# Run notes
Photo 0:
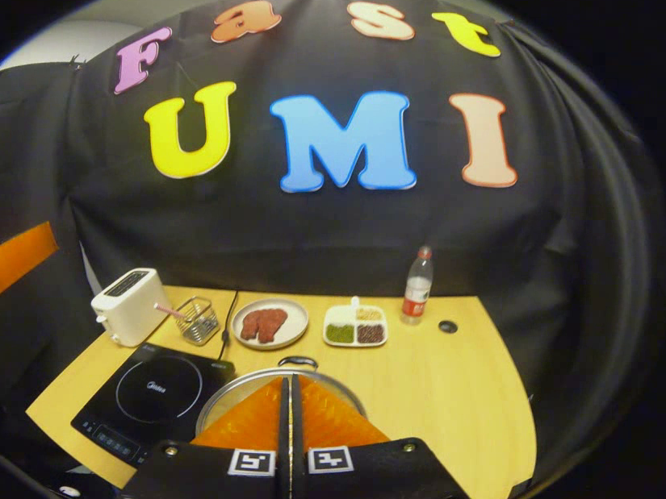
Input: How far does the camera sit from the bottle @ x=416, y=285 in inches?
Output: 23.5 inches from the camera.
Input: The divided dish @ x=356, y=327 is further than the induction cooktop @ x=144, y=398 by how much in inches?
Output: Roughly 12.2 inches.
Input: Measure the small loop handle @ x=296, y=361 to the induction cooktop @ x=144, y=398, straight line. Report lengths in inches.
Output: About 13.4 inches, straight-line.
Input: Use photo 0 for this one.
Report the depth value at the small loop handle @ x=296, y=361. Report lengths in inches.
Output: Around 20.3 inches.
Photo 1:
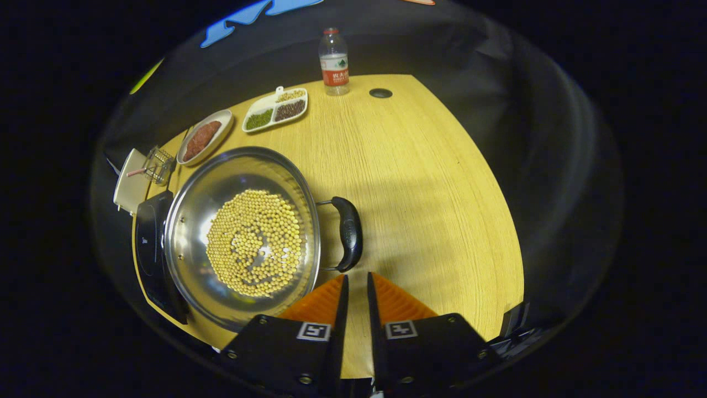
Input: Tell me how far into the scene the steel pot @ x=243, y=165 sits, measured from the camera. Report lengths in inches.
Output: 8.6 inches from the camera.
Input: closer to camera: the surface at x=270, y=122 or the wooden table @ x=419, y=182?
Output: Closer: the wooden table @ x=419, y=182
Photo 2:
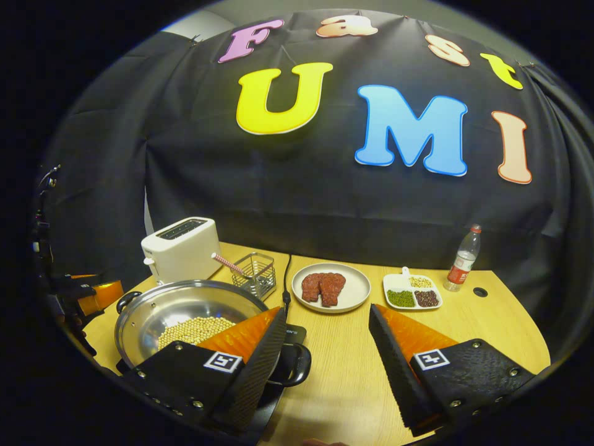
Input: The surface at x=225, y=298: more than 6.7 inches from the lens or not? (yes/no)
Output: yes
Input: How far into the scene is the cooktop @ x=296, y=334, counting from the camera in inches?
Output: About 11.7 inches.
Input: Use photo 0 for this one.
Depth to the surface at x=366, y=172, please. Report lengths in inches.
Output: Its depth is about 24.7 inches.
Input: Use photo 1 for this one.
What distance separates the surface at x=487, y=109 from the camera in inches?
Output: I'd say 16.1 inches.
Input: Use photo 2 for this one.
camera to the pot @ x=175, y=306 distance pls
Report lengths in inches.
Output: Approximately 12.8 inches.
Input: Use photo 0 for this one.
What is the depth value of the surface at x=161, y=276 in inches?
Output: Roughly 30.2 inches.
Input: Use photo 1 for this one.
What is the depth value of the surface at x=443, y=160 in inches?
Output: I'd say 10.3 inches.
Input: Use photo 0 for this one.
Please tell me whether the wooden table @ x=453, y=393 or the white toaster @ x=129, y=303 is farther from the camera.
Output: The white toaster, it's more distant.
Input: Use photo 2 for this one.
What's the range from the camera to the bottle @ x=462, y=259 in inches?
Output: Its depth is about 15.3 inches.
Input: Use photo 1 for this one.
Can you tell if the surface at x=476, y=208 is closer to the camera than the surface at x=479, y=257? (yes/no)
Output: no
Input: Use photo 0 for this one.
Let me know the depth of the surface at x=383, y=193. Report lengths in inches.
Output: It's 25.4 inches away.
